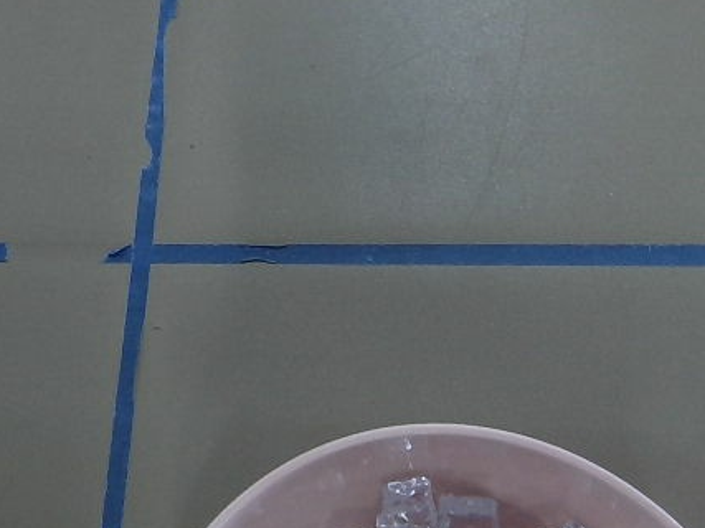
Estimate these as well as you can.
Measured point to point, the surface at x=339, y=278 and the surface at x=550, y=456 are 15.2 centimetres apart.
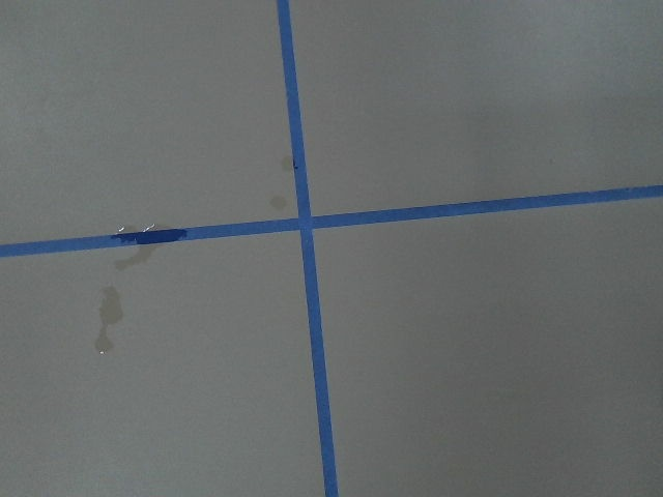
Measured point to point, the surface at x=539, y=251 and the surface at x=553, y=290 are 3.4 centimetres apart.
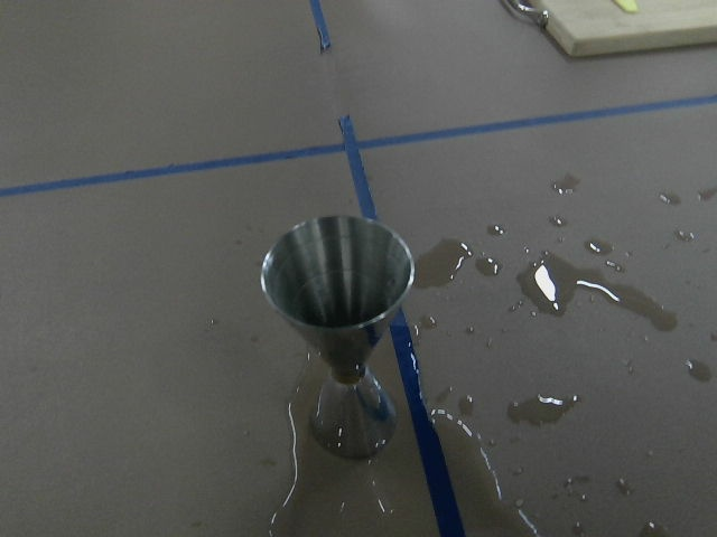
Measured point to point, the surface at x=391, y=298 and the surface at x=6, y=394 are 22.6 centimetres apart.
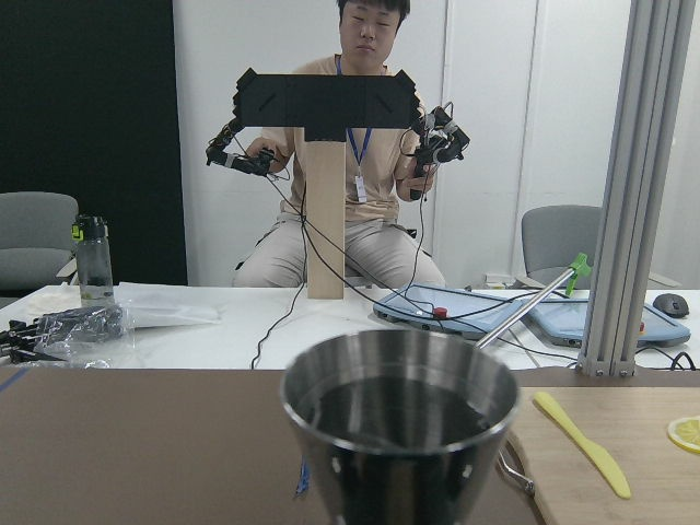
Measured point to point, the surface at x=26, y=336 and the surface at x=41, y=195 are 158.6 centimetres apart.
